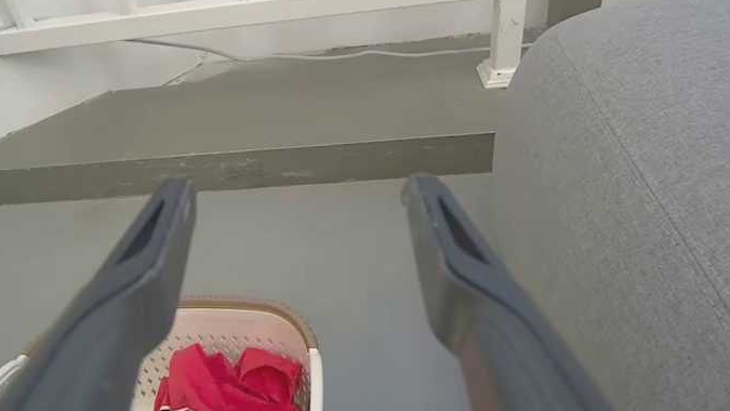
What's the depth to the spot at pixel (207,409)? about 462 mm
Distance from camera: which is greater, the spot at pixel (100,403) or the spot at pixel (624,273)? the spot at pixel (624,273)
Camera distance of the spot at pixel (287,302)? about 673 mm
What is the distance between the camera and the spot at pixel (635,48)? about 417 mm
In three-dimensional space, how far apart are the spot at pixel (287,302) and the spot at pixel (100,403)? about 617 mm
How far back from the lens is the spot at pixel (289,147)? about 800 mm
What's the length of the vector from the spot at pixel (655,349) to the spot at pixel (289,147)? about 592 mm
